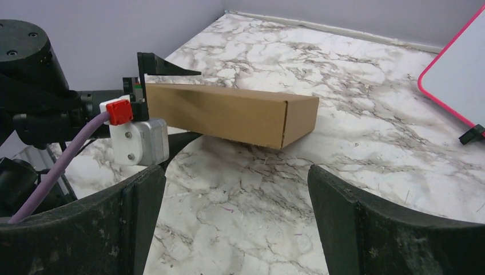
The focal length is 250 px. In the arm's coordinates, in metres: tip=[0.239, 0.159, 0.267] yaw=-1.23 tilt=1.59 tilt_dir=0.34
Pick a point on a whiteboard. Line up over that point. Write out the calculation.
Whiteboard: at (452, 78)
Spot straight below the gripper: (286, 272)
Offset right in the picture ≈ 0.304 m
Offset up in the picture ≈ 0.252 m
Picture right, in the arm's axes = (cos(yaw), sin(yaw)) = (cos(-1.23), sin(-1.23)) = (0.334, -0.942)
Picture up, in the arm's axes = (-sin(yaw), cos(yaw)) = (0.942, 0.334)
Move = offset right · picture right + offset up · picture up = 0.304 · (0.334, -0.942) + 0.252 · (0.942, 0.334) = (0.339, -0.202) m
Goal = tip + move = (0.239, 0.159) + (0.339, -0.202) = (0.578, -0.043) m
Distance to move = √(0.339² + (-0.202)²) = 0.395 m
Already lined up (within 0.02 m)? 0.395 ≥ 0.02, so no
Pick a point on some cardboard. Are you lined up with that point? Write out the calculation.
Cardboard: at (263, 118)
Spot straight below the gripper: (286, 272)
Offset right in the picture ≈ 0.005 m (measured parallel to the ground, though from here the point appears left of the landing spot)
Offset up in the picture ≈ 0.135 m
Picture right, in the arm's axes = (cos(yaw), sin(yaw)) = (cos(-1.23), sin(-1.23)) = (0.334, -0.942)
Picture up, in the arm's axes = (-sin(yaw), cos(yaw)) = (0.942, 0.334)
Move = offset right · picture right + offset up · picture up = 0.005 · (0.334, -0.942) + 0.135 · (0.942, 0.334) = (0.129, 0.040) m
Goal = tip + move = (0.239, 0.159) + (0.129, 0.040) = (0.368, 0.199) m
Distance to move = √(0.129² + 0.040²) = 0.135 m
Lined up (within 0.02 m)? 0.135 ≥ 0.02, so no
